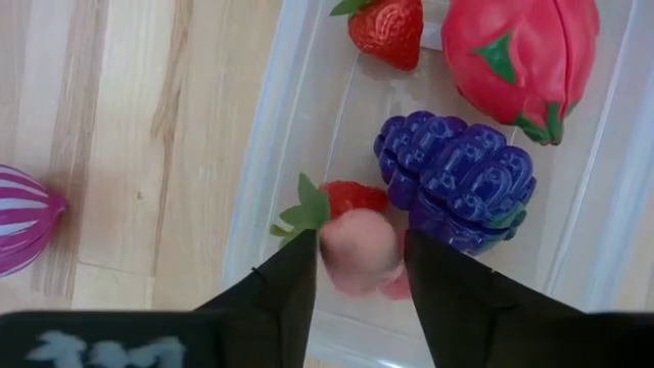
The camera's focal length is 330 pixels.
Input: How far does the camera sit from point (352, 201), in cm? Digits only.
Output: 13.4
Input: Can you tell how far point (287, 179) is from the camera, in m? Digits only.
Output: 0.165
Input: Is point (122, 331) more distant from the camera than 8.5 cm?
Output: nope
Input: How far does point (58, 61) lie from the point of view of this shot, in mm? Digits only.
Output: 179
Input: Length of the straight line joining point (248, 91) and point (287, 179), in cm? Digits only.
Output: 4.9
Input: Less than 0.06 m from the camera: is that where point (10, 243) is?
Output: nope
